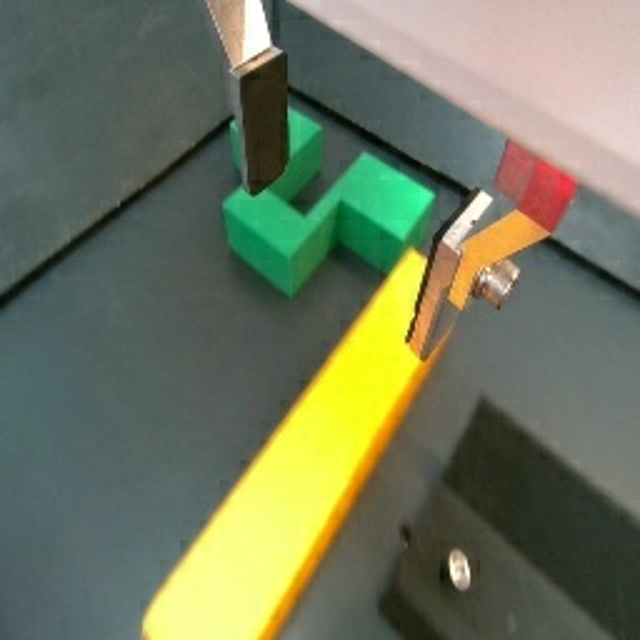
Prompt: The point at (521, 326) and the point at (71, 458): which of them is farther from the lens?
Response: The point at (521, 326).

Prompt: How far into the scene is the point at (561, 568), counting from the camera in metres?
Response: 0.178 m.

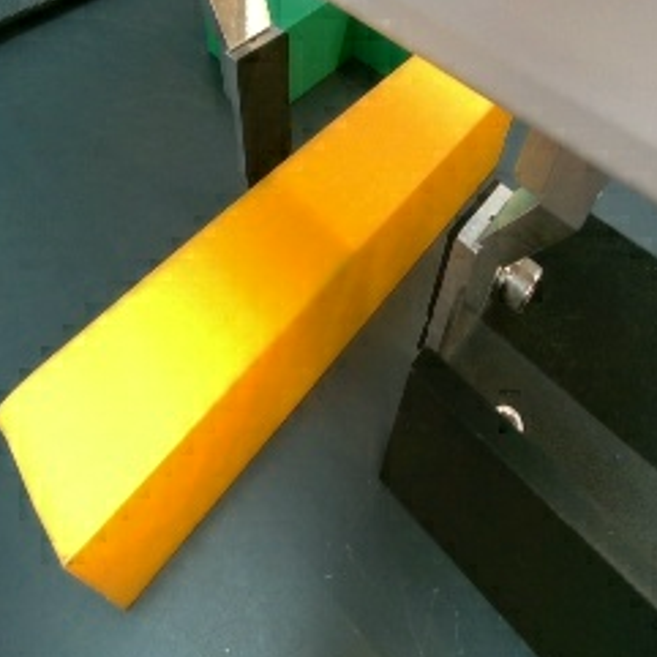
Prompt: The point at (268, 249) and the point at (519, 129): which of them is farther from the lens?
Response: The point at (519, 129).

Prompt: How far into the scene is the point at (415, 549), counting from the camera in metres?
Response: 0.124 m.

